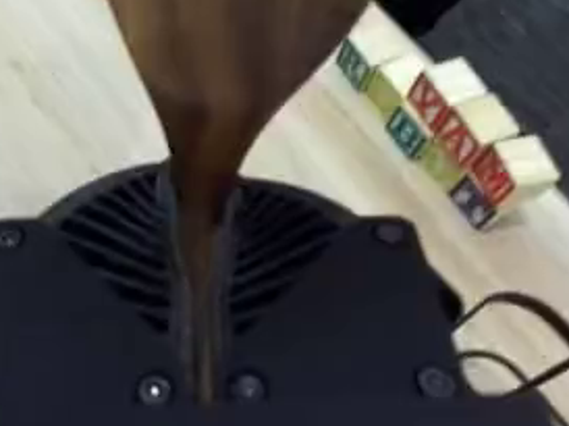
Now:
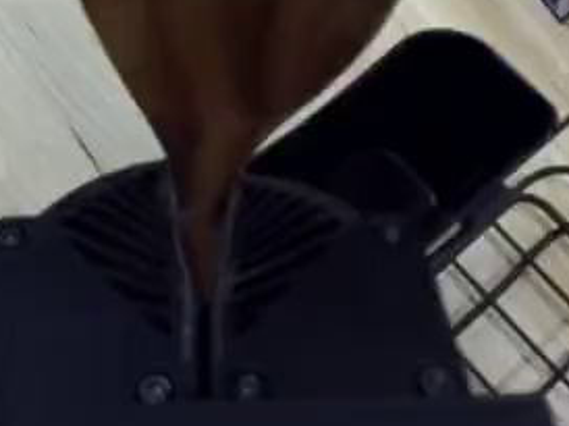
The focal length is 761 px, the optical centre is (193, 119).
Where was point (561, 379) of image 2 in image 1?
out of view
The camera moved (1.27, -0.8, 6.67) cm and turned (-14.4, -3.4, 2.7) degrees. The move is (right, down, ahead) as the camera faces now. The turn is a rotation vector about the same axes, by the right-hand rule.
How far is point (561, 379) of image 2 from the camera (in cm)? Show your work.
In image 1: out of view, so can't triangulate
Depth by eye ≈ 33.8 cm
